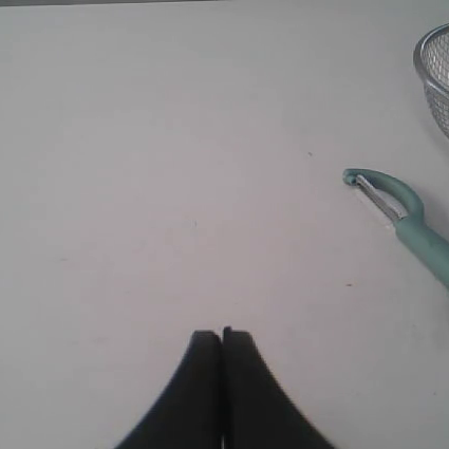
lateral offset of the teal-handled peeler at column 447, row 262 from the gripper fingers?
Right 129 millimeters
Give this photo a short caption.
Kitchen tools on a pale tabletop
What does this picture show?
A mostly bare, pale tabletop has a green-handled peeler and part of a mesh strainer at its right side, with a dark gripper at the bottom edge.
I need the approach-axis distance from the fingertips to the teal-handled peeler at column 447, row 262.
168 millimeters
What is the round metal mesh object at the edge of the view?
It looks like a wire mesh strainer, only partly in view.
